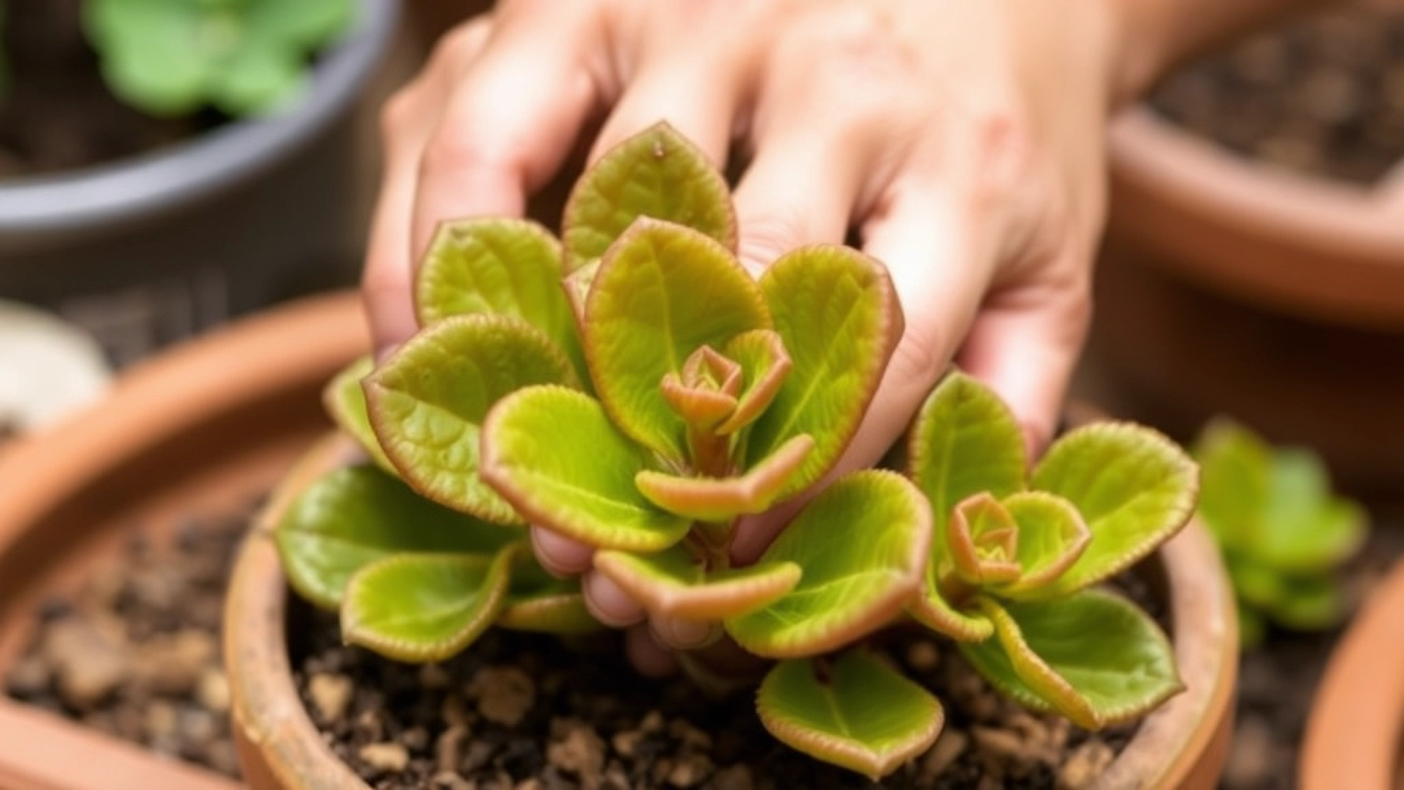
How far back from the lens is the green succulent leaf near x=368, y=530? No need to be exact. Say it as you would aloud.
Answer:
Forty-two centimetres
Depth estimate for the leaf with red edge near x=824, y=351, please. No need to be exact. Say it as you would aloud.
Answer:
Thirty-six centimetres
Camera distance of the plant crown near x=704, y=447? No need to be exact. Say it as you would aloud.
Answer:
Thirty-seven centimetres
